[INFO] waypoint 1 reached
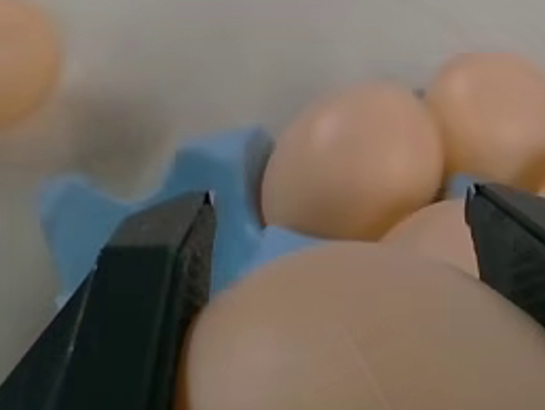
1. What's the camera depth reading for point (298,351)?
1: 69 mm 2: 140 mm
1
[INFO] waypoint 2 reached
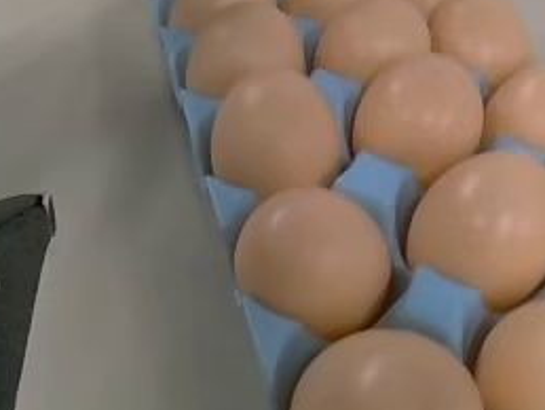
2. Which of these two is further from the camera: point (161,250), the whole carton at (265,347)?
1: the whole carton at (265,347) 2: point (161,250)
2
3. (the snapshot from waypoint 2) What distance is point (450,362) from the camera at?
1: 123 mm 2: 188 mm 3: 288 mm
2
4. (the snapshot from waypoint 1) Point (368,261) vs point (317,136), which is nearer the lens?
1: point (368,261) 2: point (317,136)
1
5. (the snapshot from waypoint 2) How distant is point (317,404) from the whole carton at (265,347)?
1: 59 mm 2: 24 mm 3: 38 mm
2
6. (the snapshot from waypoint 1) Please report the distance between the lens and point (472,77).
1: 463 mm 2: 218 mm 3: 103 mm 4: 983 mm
2
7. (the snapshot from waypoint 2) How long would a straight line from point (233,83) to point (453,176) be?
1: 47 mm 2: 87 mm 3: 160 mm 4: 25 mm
2
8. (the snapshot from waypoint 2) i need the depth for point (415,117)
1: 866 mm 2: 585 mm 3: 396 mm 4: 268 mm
4
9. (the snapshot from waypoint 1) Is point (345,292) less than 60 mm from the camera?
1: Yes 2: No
2
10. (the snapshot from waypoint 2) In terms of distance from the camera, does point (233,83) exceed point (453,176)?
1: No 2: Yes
2
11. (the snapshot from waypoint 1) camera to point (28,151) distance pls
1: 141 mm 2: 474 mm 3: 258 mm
3
